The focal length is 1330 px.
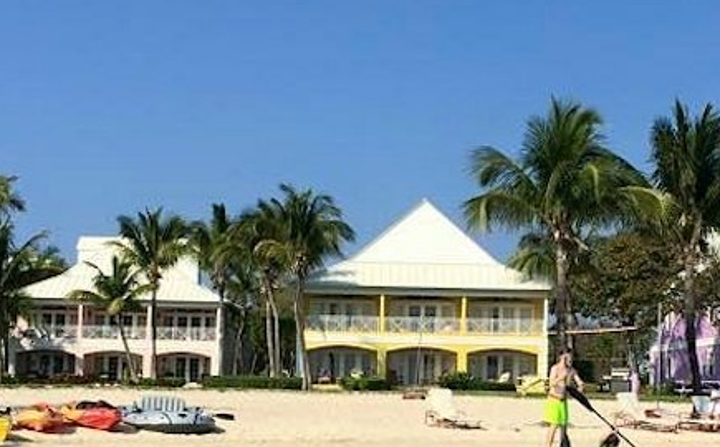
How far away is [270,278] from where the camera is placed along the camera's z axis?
6442 centimetres

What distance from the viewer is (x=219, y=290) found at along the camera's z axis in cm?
6766

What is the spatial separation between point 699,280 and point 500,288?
29.6ft

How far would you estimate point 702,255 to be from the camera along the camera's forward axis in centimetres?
5567

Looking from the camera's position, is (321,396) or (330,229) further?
(330,229)

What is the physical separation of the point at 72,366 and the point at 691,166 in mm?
36907

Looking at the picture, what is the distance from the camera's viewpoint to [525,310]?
201 ft

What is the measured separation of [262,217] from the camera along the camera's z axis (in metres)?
61.2

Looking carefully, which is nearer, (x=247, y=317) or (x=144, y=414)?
(x=144, y=414)

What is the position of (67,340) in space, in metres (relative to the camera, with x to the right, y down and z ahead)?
(-14.78, 5.96, 68.64)

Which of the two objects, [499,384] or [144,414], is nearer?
[144,414]

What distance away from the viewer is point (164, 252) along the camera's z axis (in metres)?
63.0

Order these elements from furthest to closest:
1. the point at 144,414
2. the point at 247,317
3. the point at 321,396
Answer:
1. the point at 247,317
2. the point at 321,396
3. the point at 144,414

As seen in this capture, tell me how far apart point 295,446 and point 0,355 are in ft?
107

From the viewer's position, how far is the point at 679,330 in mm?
66187

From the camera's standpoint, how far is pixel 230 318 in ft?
239

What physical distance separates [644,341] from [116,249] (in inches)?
1136

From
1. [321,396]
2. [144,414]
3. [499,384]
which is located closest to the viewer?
[144,414]

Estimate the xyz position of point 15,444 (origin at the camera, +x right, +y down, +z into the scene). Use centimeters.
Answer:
(-752, 486, 2961)

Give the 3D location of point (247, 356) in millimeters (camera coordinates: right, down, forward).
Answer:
(-6559, 7828, 78496)

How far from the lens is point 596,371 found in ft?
255

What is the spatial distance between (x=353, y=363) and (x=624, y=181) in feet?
62.1

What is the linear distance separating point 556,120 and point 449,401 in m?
16.1
